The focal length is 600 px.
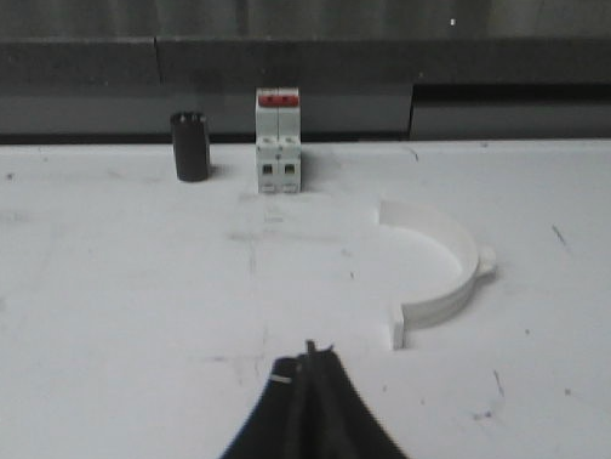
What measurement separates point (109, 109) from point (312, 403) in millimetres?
514

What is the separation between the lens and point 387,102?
0.564 m

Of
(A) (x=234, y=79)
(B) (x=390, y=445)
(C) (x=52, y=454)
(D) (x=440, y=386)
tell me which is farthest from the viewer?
(A) (x=234, y=79)

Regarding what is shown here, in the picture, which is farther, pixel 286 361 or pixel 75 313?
pixel 75 313

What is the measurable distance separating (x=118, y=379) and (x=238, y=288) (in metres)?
0.098

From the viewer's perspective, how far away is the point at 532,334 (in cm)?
35.6

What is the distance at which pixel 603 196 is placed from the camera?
49.4 cm

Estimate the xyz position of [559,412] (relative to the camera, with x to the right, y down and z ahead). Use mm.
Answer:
(130, 93, 308)

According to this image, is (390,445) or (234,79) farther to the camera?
(234,79)

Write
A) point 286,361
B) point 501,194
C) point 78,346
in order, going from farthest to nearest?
point 501,194, point 78,346, point 286,361

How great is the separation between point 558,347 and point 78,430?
10.42 inches

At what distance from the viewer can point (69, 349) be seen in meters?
0.341

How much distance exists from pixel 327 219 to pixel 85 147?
9.96 inches

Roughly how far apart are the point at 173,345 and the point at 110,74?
282 millimetres

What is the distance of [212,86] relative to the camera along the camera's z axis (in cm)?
53.4

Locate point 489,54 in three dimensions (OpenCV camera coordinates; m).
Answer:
(0.158, -0.151, 0.521)

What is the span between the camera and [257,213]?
1.536 ft

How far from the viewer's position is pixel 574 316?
370mm

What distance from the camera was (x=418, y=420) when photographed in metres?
0.302

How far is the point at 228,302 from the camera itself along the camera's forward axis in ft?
1.237

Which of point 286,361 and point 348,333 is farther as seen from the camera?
point 348,333

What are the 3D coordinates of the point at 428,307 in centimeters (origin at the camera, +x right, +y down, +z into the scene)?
(7.2, 4.6, 35.2)

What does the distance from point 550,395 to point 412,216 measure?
0.548ft
